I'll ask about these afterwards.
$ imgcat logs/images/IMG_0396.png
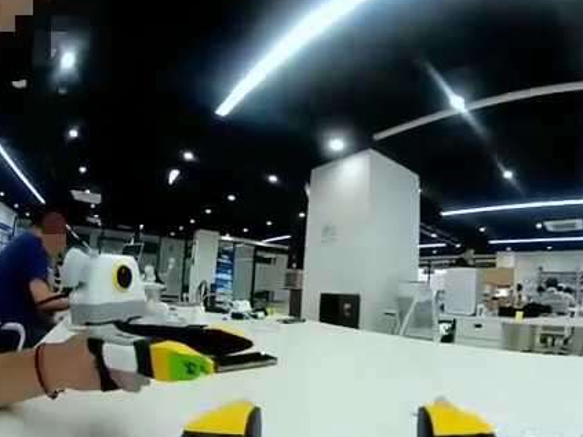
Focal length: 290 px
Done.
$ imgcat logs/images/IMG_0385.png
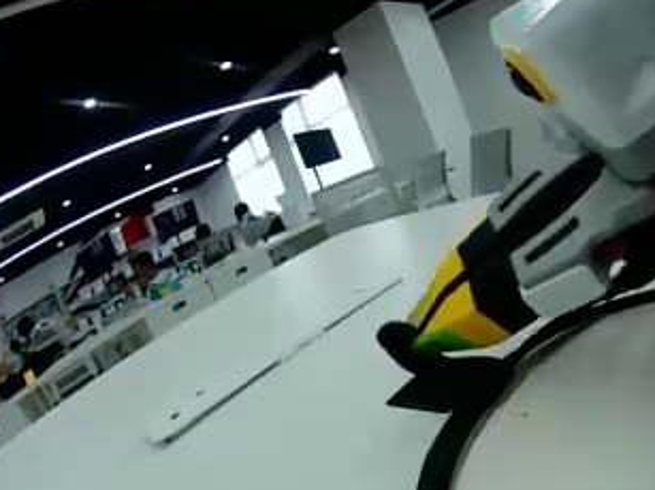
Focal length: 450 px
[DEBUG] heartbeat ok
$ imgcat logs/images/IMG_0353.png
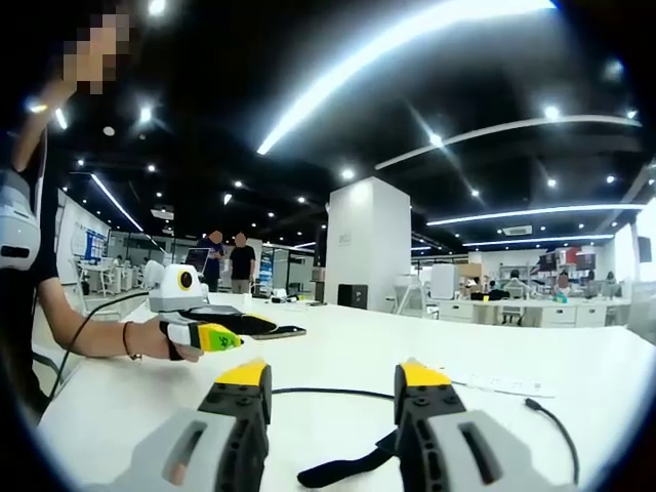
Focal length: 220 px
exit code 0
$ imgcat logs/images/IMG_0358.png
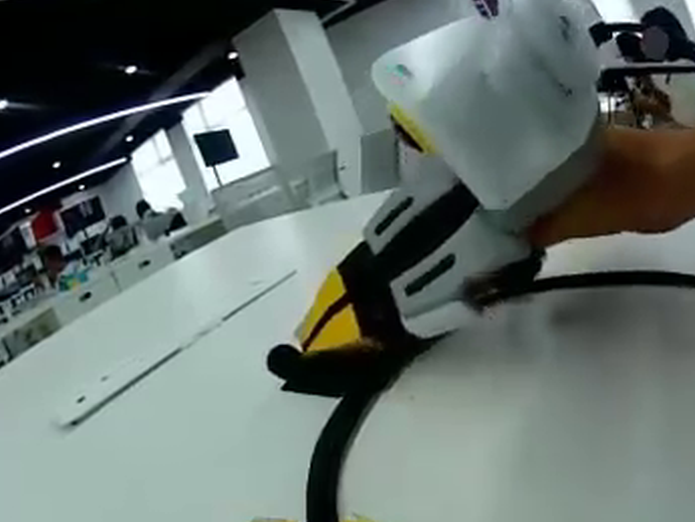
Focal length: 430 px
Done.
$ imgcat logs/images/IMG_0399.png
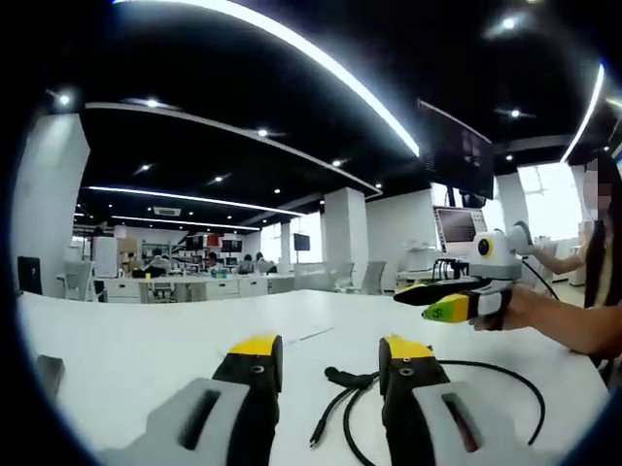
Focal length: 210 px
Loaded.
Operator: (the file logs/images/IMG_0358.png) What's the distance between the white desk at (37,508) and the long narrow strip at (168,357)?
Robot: 19 centimeters
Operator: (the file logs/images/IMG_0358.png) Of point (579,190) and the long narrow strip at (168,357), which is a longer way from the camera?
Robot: the long narrow strip at (168,357)
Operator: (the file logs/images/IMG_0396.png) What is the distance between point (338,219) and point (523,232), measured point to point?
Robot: 402 centimeters
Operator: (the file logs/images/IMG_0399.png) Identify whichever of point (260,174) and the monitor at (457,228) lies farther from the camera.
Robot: point (260,174)
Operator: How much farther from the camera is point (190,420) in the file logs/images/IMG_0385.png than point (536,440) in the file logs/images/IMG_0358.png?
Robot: 18 centimeters
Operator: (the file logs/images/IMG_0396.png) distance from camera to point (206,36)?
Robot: 200 centimeters
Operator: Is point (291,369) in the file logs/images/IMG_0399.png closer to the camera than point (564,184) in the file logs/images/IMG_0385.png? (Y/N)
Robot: N
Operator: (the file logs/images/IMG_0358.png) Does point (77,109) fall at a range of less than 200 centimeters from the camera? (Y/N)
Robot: N
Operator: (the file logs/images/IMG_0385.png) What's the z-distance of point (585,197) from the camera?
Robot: 15 centimeters
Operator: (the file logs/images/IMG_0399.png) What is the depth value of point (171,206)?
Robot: 444 centimeters
